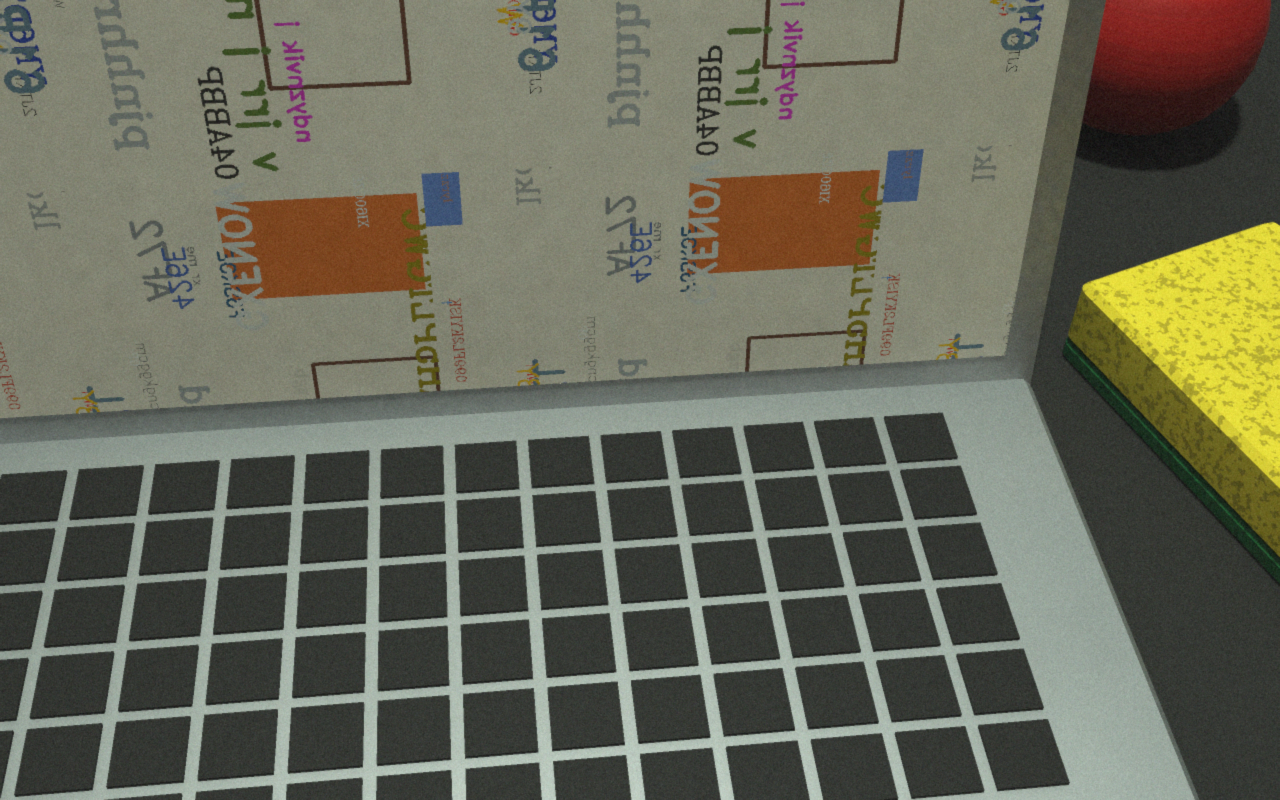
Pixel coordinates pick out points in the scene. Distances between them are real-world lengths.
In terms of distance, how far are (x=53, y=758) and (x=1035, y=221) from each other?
0.265 m

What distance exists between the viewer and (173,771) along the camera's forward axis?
0.322 meters

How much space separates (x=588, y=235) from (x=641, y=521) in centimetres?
7.2

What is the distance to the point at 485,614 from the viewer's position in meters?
0.353

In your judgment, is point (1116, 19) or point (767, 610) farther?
point (1116, 19)

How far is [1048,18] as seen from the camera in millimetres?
348

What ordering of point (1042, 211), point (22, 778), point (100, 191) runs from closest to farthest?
1. point (22, 778)
2. point (100, 191)
3. point (1042, 211)

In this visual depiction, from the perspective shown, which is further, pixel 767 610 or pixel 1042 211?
pixel 1042 211

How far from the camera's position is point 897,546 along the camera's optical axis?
1.210 feet

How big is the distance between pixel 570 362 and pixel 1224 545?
17.6 centimetres

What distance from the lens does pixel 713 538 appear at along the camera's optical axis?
1.216ft

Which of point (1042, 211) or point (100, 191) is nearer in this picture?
point (100, 191)

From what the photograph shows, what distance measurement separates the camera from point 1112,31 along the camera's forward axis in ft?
1.527

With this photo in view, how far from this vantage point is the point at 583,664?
343mm

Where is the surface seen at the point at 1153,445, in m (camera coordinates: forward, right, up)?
(0.409, 0.140, -0.012)

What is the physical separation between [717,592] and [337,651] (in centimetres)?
9.0

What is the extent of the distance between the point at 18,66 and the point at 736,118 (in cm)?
16.1

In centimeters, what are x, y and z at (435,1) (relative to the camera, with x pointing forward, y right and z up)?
(33.0, -4.5, 8.8)

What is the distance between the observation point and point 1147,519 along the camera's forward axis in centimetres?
39.4

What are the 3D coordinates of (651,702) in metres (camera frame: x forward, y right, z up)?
(0.336, 0.003, -0.068)

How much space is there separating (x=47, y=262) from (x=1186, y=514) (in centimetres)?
29.5

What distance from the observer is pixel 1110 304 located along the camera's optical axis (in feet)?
1.348

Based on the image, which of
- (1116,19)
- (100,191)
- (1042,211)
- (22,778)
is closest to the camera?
(22,778)
